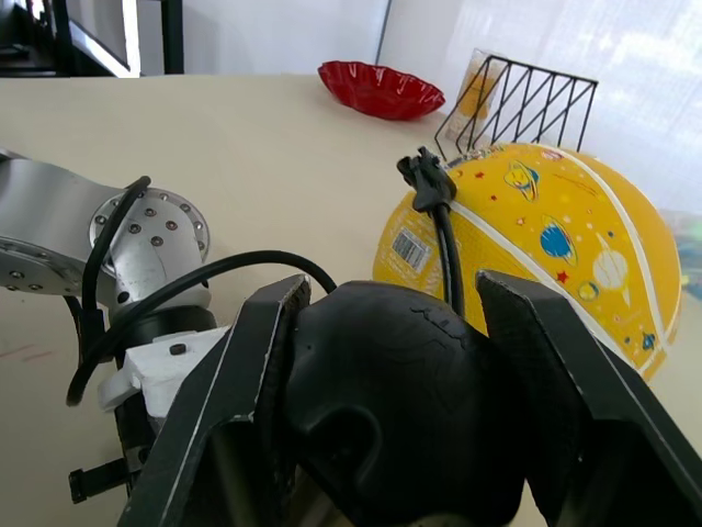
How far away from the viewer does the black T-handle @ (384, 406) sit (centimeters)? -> 6.4 centimeters
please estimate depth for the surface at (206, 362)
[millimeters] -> 67 millimeters
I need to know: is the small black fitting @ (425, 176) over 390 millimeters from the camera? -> no
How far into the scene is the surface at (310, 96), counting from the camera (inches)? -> 32.4 inches
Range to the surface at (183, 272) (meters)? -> 0.222 meters
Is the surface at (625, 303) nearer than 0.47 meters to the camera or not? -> yes
